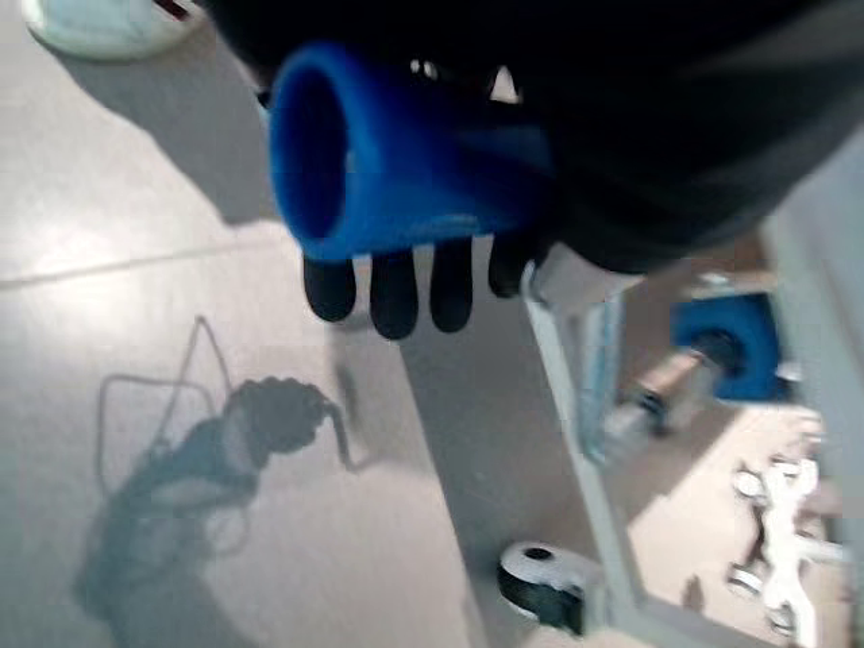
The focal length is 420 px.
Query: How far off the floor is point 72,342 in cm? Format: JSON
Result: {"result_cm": 0}
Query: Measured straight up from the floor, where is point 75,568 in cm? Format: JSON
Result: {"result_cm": 0}
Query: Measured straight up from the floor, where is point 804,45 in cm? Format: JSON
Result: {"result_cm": 50}
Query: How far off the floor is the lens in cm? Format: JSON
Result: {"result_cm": 51}
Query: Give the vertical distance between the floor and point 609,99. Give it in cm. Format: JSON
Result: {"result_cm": 48}
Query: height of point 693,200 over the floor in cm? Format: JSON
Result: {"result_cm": 48}
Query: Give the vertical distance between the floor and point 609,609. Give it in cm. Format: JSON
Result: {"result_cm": 13}
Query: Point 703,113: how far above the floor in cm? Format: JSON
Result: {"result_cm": 49}
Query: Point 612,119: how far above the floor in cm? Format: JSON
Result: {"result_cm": 48}
